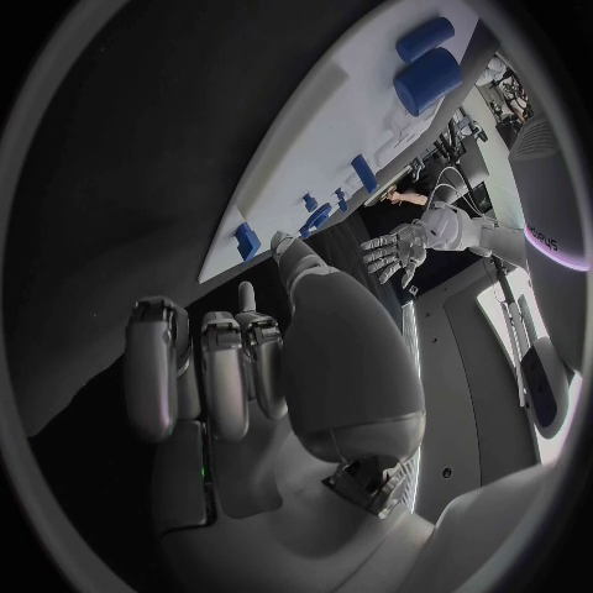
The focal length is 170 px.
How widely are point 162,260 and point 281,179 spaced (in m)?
0.109

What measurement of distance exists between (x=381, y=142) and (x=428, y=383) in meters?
2.184

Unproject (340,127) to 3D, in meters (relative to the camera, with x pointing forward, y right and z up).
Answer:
(0.096, 0.036, 0.099)

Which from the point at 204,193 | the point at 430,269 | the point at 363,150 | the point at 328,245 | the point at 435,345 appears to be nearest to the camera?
the point at 204,193

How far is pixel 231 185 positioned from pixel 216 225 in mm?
39

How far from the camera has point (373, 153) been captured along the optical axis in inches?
8.35

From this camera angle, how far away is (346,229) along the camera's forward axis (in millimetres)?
1712

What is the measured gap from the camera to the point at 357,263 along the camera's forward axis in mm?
1682

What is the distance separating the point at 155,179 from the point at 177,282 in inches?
4.57

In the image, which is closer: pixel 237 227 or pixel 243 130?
pixel 243 130

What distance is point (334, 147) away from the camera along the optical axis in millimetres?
114

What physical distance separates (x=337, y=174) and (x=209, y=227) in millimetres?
148

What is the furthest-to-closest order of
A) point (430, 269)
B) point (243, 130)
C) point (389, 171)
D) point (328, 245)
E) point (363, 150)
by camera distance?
point (430, 269)
point (328, 245)
point (389, 171)
point (363, 150)
point (243, 130)

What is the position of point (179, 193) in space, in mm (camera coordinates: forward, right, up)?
(82, -69, 51)

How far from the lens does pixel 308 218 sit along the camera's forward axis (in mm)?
304

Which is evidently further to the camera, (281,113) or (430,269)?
(430,269)

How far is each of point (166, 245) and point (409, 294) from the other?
386.2 cm

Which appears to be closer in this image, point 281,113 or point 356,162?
point 281,113

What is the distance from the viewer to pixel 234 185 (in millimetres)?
115

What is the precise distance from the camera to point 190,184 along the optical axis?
8.4 centimetres

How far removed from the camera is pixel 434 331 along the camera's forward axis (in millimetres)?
1979

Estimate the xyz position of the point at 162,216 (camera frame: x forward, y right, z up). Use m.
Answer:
(0.084, -0.084, 0.041)

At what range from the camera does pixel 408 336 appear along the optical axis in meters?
2.393
